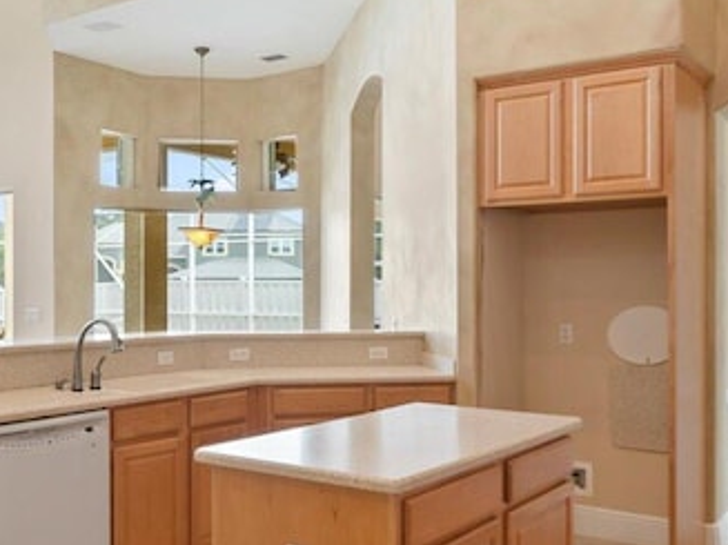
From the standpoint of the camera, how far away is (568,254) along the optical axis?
468 centimetres

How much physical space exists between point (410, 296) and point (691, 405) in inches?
69.7

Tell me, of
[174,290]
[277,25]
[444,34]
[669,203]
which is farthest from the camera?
[174,290]

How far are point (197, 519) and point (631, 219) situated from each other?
107 inches

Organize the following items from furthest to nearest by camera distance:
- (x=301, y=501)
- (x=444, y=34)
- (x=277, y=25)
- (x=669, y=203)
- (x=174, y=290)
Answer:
(x=174, y=290)
(x=277, y=25)
(x=444, y=34)
(x=669, y=203)
(x=301, y=501)

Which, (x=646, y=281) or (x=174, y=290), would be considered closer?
(x=646, y=281)

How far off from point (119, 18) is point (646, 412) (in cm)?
493

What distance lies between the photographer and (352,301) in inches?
286

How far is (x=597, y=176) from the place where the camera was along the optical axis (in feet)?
13.3

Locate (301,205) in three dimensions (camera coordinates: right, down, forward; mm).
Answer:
(-640, -670, 8431)

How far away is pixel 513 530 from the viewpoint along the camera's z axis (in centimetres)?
252

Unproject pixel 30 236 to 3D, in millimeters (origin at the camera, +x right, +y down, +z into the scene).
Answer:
(-3101, -328, 7566)

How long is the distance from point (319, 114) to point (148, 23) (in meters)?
2.12

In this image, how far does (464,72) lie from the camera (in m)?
4.40

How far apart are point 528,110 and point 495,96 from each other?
0.65 ft

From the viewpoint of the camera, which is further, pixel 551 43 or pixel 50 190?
pixel 50 190

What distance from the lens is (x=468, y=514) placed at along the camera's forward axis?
230 centimetres

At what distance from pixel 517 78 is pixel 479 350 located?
1395mm

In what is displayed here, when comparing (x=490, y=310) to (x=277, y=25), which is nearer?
(x=490, y=310)

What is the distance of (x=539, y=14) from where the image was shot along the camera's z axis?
4.18m

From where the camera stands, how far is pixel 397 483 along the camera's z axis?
6.52 feet

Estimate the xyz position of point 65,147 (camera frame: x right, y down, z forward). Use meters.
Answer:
(-2.75, -1.14, 7.56)

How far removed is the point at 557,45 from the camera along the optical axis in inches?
162
